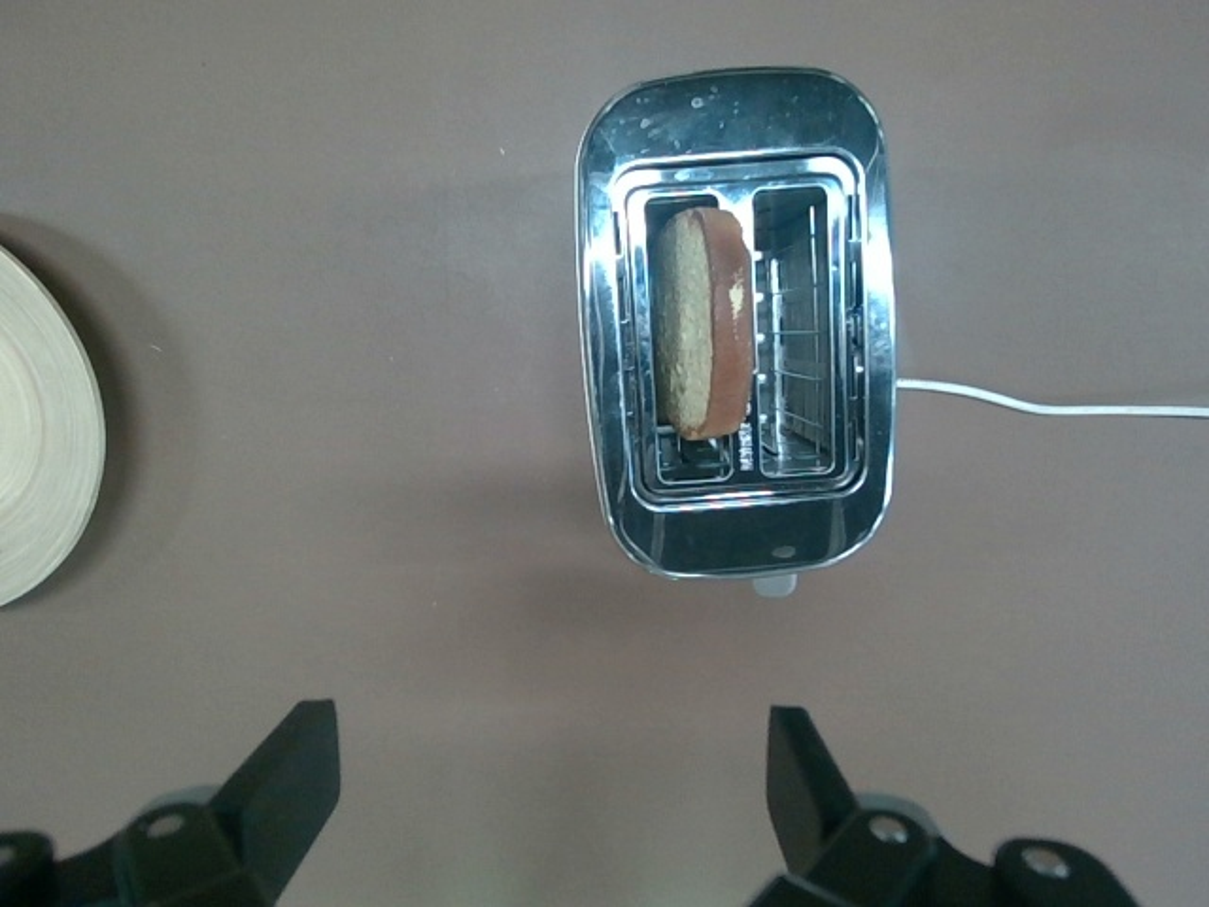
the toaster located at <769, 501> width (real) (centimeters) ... 15.2
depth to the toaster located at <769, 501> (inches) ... 14.5
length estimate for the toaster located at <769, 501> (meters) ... 0.247
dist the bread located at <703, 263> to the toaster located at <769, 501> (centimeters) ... 12.6
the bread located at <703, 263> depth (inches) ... 12.4
